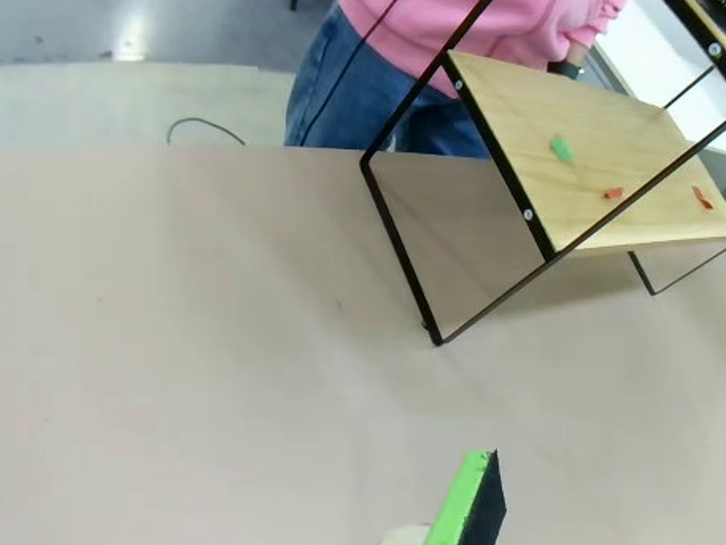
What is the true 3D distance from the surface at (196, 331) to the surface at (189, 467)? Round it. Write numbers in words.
eleven centimetres

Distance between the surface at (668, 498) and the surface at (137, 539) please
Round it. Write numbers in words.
fifty-three centimetres

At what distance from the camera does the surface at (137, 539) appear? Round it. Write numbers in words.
thirty-three centimetres

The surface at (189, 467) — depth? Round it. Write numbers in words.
thirty-eight centimetres

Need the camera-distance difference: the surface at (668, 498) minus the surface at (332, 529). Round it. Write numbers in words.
fourteen centimetres

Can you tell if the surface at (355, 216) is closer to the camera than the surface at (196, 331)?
no

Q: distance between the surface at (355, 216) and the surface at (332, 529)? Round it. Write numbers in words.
twenty-nine centimetres

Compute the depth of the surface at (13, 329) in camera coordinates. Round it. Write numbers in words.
thirty-five centimetres

